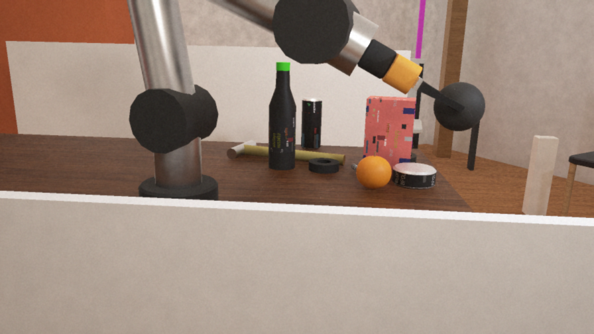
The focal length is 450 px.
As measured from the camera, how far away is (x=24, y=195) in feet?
1.411

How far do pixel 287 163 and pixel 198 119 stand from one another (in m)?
0.319

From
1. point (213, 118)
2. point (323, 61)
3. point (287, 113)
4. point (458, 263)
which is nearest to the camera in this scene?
point (458, 263)

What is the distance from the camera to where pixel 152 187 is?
742 millimetres

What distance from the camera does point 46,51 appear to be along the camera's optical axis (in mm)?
1594

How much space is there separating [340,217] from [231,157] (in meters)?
0.709

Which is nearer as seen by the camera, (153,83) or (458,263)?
(458,263)

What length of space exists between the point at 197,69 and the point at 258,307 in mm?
1273

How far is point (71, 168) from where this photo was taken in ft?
3.178

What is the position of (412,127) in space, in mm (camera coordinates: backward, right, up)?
(-934, 238, 81)

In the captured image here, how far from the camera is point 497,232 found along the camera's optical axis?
1.293 ft

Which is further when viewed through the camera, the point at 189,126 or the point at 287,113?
the point at 287,113

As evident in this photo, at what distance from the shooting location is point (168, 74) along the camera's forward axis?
691 millimetres

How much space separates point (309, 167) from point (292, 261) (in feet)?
1.921

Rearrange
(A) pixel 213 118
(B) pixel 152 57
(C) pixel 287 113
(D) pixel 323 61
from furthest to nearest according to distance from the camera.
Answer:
(C) pixel 287 113 > (A) pixel 213 118 > (B) pixel 152 57 > (D) pixel 323 61

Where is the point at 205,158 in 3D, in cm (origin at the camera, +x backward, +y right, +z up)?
(-108.7, -22.1, 2.2)

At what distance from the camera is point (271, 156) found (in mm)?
995

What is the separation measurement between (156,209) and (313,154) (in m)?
0.667

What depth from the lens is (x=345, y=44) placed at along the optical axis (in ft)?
1.884

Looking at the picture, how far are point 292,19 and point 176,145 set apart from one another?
0.265 meters

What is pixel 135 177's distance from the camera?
91.3cm

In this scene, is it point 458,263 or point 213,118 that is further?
point 213,118

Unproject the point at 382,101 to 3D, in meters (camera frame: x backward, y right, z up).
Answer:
(-0.936, 0.178, 0.137)
